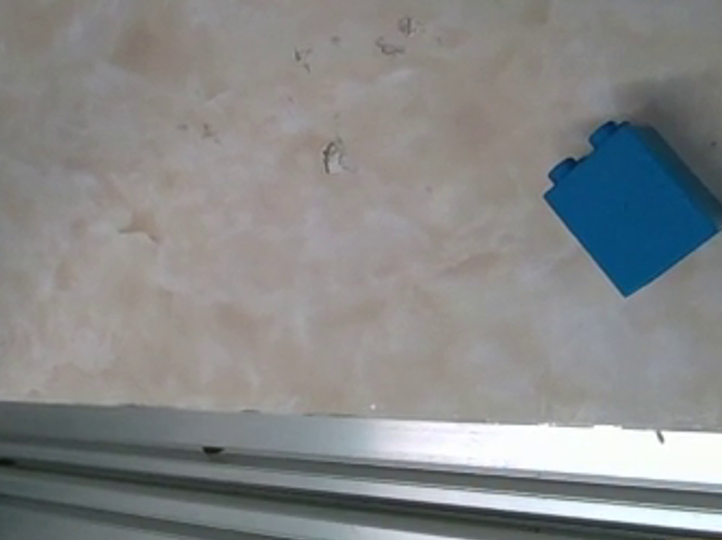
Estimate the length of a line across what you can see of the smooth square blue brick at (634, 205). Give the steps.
Actual size: about 3.8 cm
Edge pixels: (590, 153), (680, 259)
Apparent size = sqrt((680 - 590)^2 + (259 - 153)^2) = 139 px
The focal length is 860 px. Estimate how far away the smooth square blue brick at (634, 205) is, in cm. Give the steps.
Distance = focal length * actual size / apparent size = 860 * 3.8 / 139 = 23.5 cm
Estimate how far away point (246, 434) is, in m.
0.37
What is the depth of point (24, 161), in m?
0.43
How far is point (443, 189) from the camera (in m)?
0.30
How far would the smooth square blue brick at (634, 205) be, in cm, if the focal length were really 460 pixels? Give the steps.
Distance = focal length * actual size / apparent size = 460 * 3.8 / 139 = 12.6 cm
